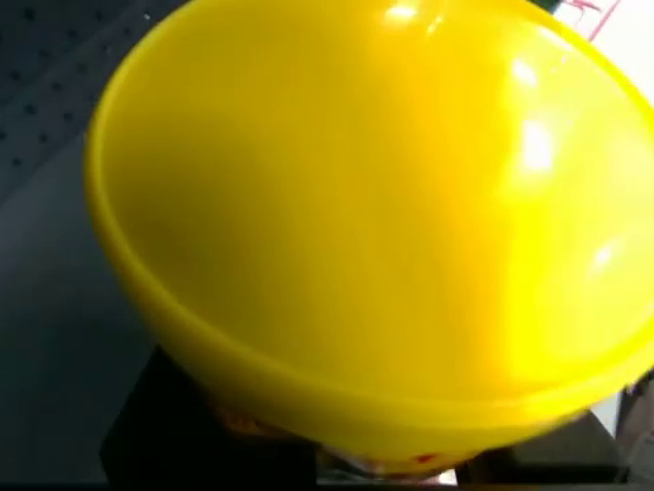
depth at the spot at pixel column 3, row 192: 270 mm
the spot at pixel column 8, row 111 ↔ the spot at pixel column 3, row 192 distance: 52 mm
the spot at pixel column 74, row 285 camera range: 258 mm
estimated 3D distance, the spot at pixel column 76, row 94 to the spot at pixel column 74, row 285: 138 mm
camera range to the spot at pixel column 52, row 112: 285 mm
